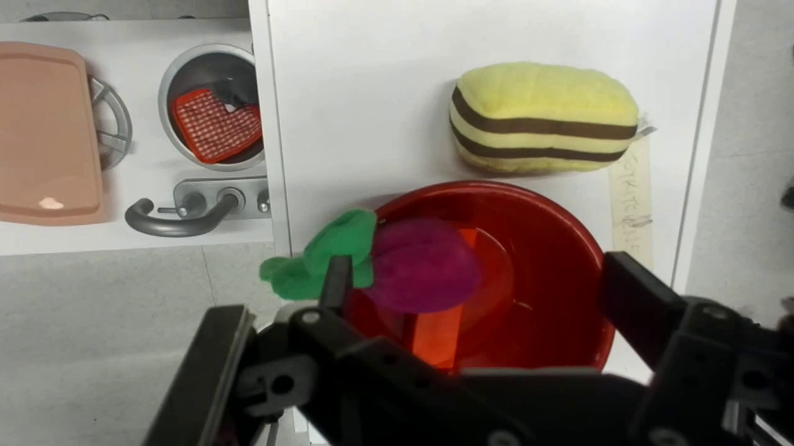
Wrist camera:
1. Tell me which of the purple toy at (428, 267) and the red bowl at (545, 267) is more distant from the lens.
the red bowl
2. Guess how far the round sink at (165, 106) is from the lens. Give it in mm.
589 mm
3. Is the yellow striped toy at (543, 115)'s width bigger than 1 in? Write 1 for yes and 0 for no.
1
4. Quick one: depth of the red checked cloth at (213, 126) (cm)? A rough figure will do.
61 cm
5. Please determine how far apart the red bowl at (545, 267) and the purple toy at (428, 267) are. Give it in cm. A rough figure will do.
8 cm
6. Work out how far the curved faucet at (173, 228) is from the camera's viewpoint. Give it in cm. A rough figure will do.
48 cm
